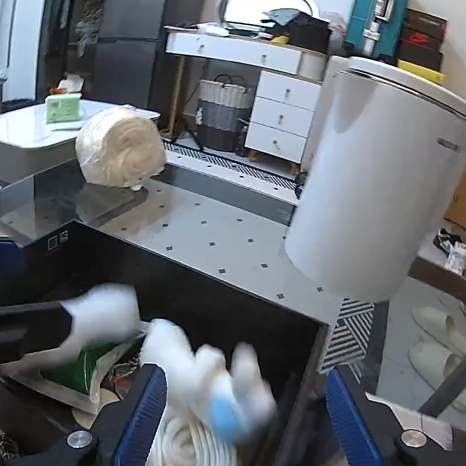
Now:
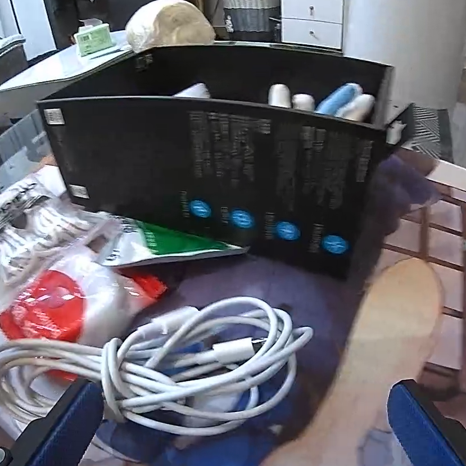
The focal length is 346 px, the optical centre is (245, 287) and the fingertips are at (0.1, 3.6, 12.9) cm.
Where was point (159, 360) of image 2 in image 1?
out of view
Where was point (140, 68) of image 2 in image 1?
[52, 250]
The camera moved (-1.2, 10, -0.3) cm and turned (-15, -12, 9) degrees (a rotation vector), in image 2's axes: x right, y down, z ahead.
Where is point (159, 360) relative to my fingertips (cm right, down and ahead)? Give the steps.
Match in image 1: out of view, so can't triangulate
Estimated depth ≈ 12.2 cm
Right of the camera = (x − centre x) × depth / focal length = (159 − 245) × 12.2 / 346 = -3.0 cm
Down from the camera = (y − centre y) × depth / focal length = (360 − 287) × 12.2 / 346 = 2.6 cm
Offset = (right, down, depth) − fingertips = (-3.0, 2.6, 12.2) − (0.1, 3.6, 12.9) = (-3.1, -1.0, -0.7) cm
Between the fingers? maybe
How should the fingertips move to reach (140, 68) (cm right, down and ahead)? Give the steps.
Match in image 1: (52, 250)
Lens distortion: too large to triangulate
Estimated depth ≈ 20.6 cm
Right of the camera ≈ -7.6 cm
Down from the camera ≈ -15.9 cm
Offset = (right, down, depth) − fingertips = (-7.6, -15.9, 20.6) − (0.1, 3.6, 12.9) = (-7.7, -19.5, 7.7) cm
Between the fingers? no
